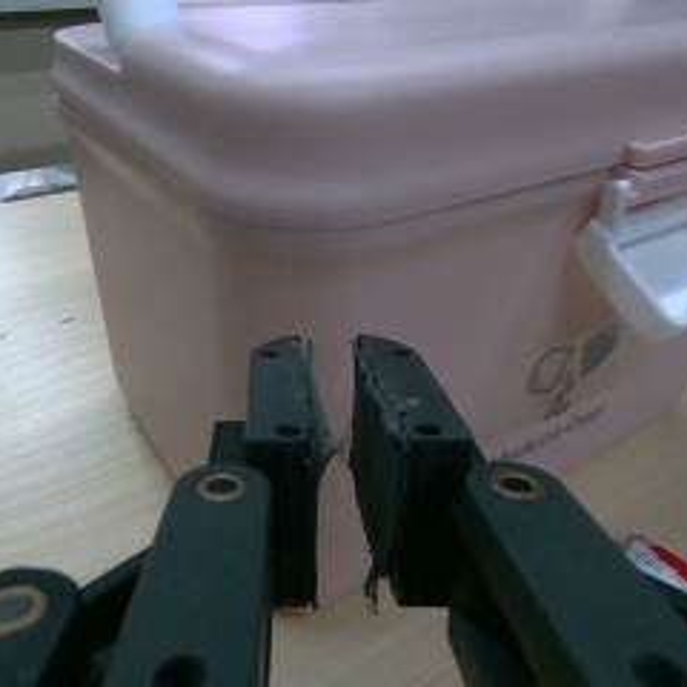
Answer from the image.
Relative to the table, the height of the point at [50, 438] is 0 millimeters.
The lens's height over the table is 172 millimeters.
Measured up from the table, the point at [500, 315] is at 90 millimeters.
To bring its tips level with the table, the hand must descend 104 millimeters.
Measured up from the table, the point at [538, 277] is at 99 millimeters.
